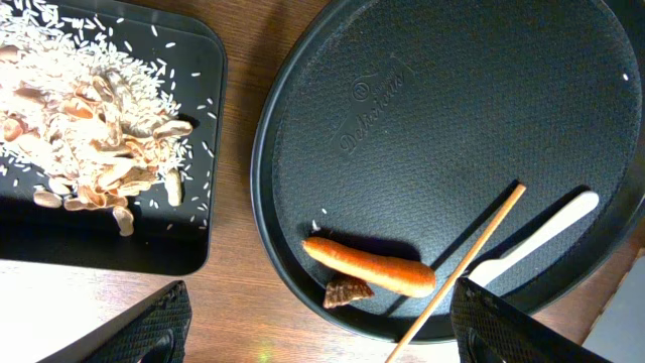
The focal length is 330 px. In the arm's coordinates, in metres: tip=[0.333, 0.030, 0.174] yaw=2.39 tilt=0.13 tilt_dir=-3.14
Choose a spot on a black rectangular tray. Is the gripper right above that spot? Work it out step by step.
Black rectangular tray: pixel (120, 251)
Spot straight below the gripper: (301, 143)
Gap right in the image ≈ -0.147 m
Gap up in the image ≈ -0.080 m
Image right, in the arm's axes = (cos(yaw), sin(yaw)) = (cos(2.39), sin(2.39)) = (-0.731, 0.683)
Image up, in the arm's axes = (-sin(yaw), cos(yaw)) = (-0.683, -0.731)
Move = gap right × image right + gap up × image up = -0.147 × (-0.731, 0.683) + (-0.080) × (-0.683, -0.731) = (0.162, -0.042) m
Target = tip + move = (0.333, 0.030) + (0.162, -0.042) = (0.495, -0.012) m
Length of the move = √(0.162² + (-0.042)²) = 0.167 m
Lined up (within 0.02 m)? 0.167 ≥ 0.02, so no
